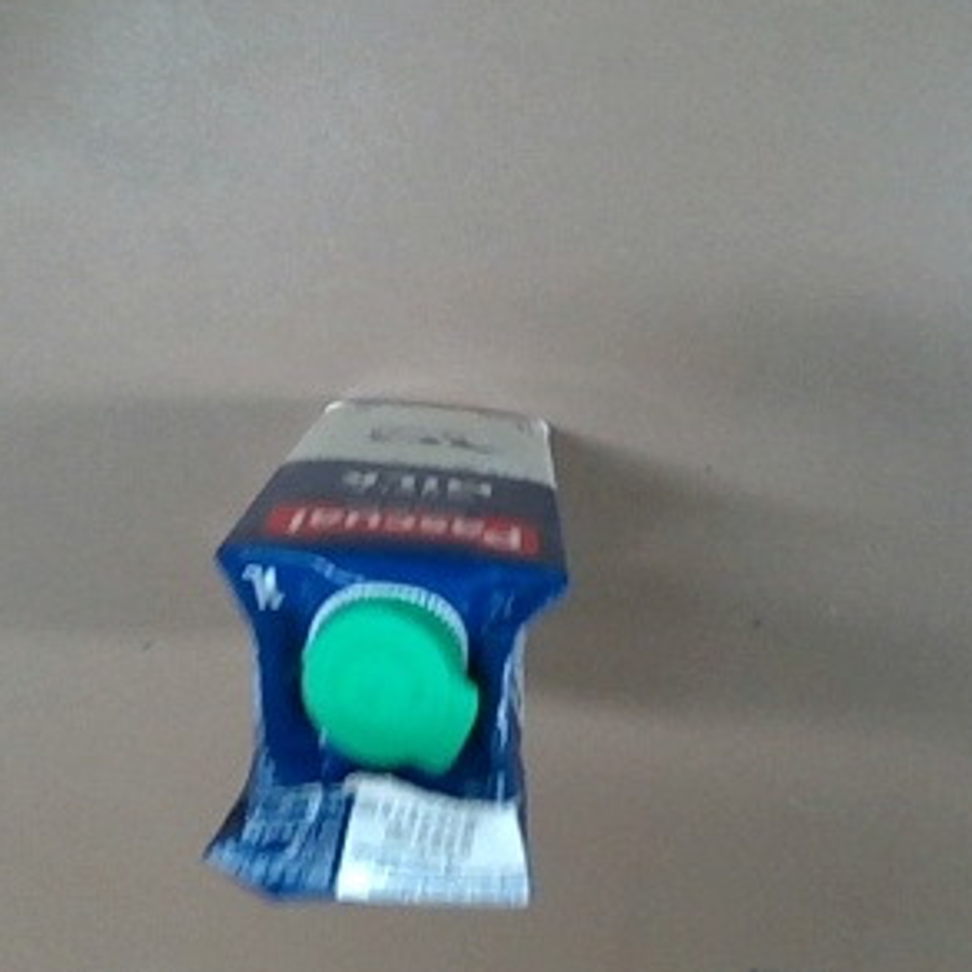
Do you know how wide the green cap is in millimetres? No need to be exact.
roughly 33 millimeters
